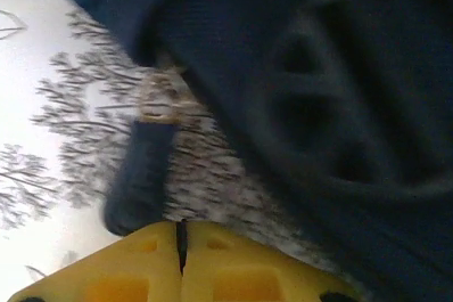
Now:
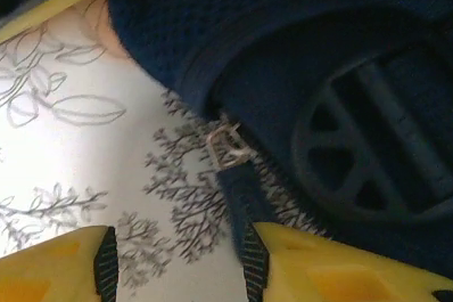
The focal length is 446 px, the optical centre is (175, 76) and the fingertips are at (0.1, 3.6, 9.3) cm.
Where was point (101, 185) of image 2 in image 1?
out of view
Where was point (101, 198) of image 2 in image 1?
out of view
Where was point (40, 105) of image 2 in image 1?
out of view
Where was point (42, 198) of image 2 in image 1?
out of view
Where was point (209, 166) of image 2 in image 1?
[112, 102]
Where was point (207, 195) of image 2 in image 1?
[105, 133]
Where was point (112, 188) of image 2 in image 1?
out of view
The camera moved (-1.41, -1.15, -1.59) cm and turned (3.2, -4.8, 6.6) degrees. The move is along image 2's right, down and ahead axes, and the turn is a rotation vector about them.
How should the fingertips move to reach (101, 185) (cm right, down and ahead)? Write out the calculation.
In image 1: out of view, so can't triangulate
Estimated depth ≈ 12.1 cm
Right of the camera = (x − centre x) × depth / focal length = (101 − 175) × 12.1 / 446 = -2.0 cm
Down from the camera = (y − centre y) × depth / focal length = (185 − 76) × 12.1 / 446 = 3.0 cm
From the fingertips = (right, down, depth) − fingertips = (-2.0, 3.0, 12.1) − (0.1, 3.6, 9.3) = (-2.1, -0.6, 2.8) cm
Between the fingers? no
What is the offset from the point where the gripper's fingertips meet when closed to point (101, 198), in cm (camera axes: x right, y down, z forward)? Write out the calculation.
In image 1: out of view, so can't triangulate
Estimated depth ≈ 12.0 cm
Right of the camera = (x − centre x) × depth / focal length = (101 − 175) × 12.0 / 446 = -2.0 cm
Down from the camera = (y − centre y) × depth / focal length = (198 − 76) × 12.0 / 446 = 3.3 cm
From the fingertips = (right, down, depth) − fingertips = (-2.0, 3.3, 12.0) − (0.1, 3.6, 9.3) = (-2.1, -0.3, 2.7) cm
Between the fingers? no
